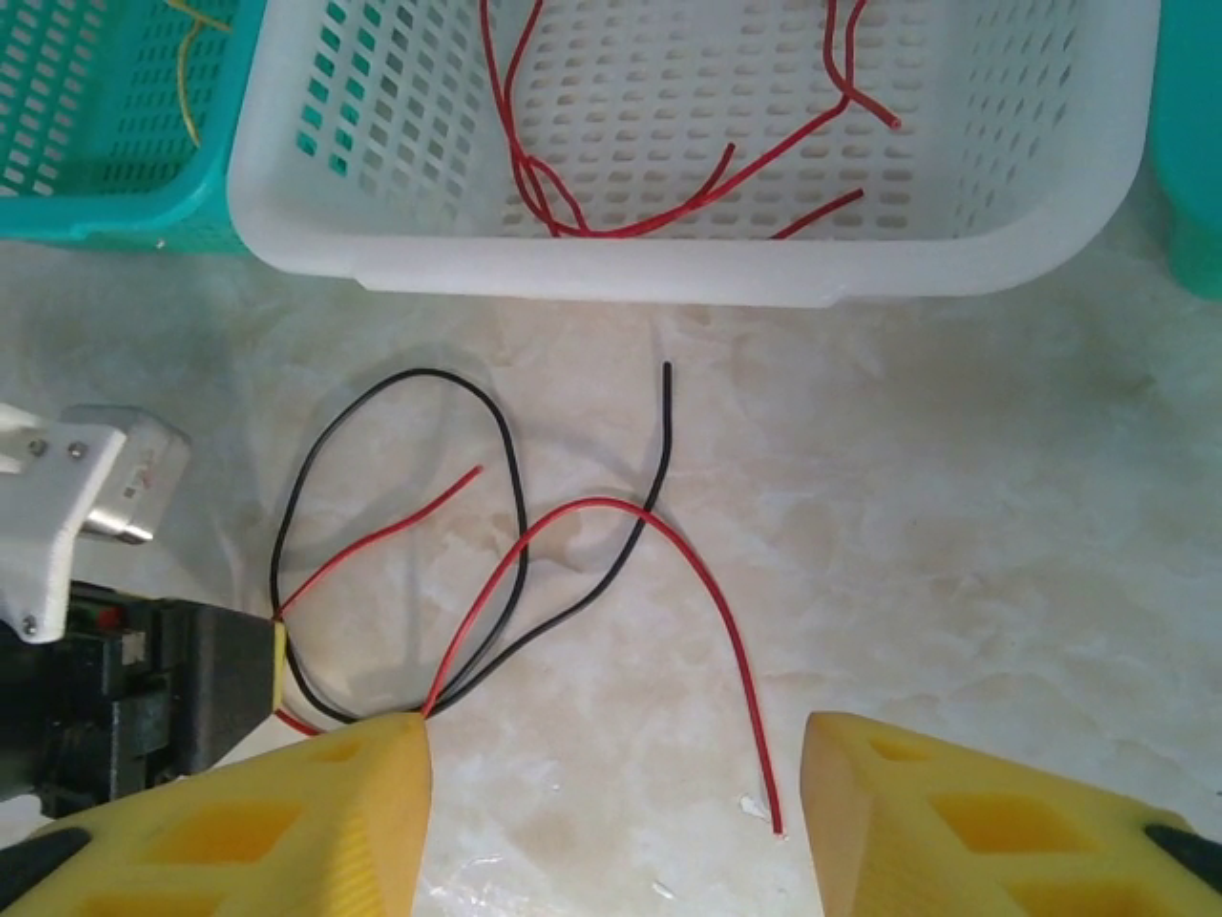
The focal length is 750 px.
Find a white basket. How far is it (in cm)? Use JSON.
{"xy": [669, 268], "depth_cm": 19.4}
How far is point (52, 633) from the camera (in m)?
0.20
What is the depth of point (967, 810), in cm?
7.1
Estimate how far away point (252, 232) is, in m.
0.24
